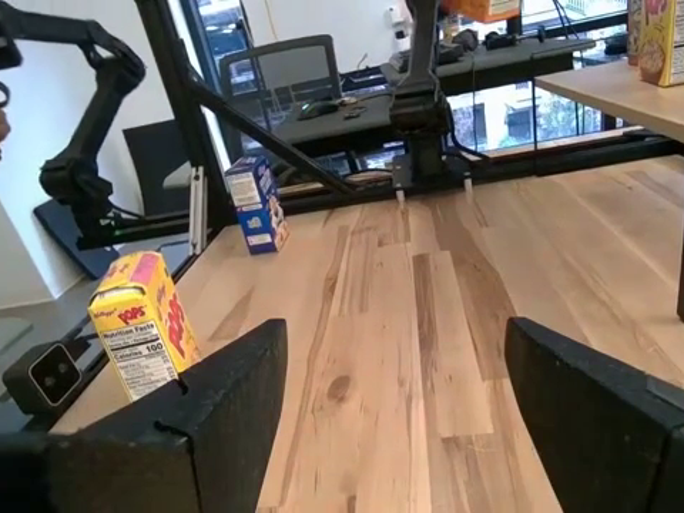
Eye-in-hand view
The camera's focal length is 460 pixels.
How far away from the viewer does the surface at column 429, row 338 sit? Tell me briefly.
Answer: I'd say 40.0cm.
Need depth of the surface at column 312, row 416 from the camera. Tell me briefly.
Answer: 34.5cm from the camera.
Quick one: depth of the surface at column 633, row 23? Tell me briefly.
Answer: 49.5cm, roughly.
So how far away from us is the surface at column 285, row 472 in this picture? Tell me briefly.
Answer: Somewhere near 30.4cm.
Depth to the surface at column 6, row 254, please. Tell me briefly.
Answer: Close to 271.3cm.
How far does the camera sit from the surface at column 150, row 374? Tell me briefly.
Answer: Estimated at 33.4cm.
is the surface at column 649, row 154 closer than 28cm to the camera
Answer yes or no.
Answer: No.
